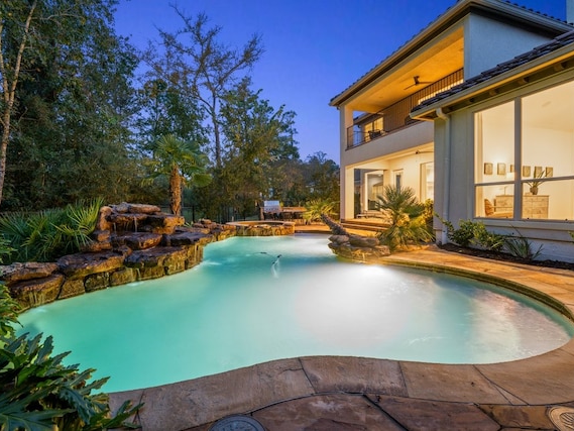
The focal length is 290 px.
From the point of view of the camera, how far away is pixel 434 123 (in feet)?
25.4

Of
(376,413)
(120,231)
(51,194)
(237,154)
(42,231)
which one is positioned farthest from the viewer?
(237,154)

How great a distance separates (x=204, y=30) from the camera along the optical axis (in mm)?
15600

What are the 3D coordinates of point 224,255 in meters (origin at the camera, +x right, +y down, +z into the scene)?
(-1.78, 1.14, 8.18)

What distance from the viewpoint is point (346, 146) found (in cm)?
1309

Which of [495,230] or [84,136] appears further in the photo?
[84,136]

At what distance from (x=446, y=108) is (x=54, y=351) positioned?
8652 millimetres

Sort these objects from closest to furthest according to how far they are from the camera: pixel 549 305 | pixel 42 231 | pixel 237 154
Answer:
pixel 549 305, pixel 42 231, pixel 237 154

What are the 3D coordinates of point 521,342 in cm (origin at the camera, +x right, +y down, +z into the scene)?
(242, 132, 309)

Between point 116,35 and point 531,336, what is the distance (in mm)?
15056

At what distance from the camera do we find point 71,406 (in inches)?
45.7

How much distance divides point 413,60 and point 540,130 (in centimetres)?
396

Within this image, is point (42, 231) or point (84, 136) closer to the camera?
point (42, 231)

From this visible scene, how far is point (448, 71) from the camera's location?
10022 millimetres

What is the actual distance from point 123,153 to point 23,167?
2.89 m

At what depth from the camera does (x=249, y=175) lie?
14448 millimetres

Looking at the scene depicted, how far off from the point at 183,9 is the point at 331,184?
40.6 ft

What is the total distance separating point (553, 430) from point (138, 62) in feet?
61.4

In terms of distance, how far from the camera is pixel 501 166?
7753 mm

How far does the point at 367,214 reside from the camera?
13.6 meters

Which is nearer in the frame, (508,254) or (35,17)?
(508,254)

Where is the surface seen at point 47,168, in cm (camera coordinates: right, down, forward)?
(-731, -145, 865)

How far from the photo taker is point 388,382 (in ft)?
5.86
